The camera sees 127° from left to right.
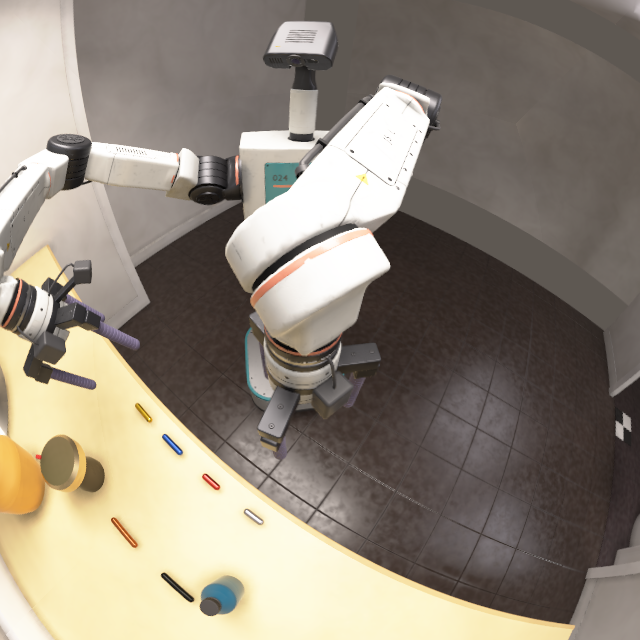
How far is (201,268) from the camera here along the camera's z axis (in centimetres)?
224.2

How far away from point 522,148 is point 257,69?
3.33 m

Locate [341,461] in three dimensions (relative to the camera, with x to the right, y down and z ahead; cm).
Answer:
(11.3, 74.4, 139.8)

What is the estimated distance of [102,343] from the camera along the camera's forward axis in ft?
2.38

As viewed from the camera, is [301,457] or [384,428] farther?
[384,428]

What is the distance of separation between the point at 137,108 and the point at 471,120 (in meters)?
3.82

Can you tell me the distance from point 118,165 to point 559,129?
14.266 ft

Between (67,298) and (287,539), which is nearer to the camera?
(67,298)

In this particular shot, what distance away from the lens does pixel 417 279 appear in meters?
2.36

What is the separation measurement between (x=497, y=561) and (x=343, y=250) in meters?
1.90

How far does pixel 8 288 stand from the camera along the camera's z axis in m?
0.18

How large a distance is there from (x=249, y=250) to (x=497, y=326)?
97.55 inches

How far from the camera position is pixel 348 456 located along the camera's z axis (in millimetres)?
1418

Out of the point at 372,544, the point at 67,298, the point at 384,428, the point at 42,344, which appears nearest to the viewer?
the point at 42,344

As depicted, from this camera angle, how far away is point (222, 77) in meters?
1.84

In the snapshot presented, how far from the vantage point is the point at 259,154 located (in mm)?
585

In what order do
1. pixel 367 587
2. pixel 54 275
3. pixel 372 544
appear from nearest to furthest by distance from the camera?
1. pixel 367 587
2. pixel 54 275
3. pixel 372 544

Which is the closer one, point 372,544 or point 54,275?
point 54,275

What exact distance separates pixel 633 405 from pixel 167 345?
14.074 feet

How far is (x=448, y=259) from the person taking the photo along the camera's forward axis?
261.0 centimetres

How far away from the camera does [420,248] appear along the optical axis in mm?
2671

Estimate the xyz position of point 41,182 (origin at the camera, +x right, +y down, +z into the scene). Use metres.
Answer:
(-0.444, -0.219, 0.270)

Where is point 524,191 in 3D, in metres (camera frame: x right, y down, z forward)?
(2.817, -1.770, 3.021)
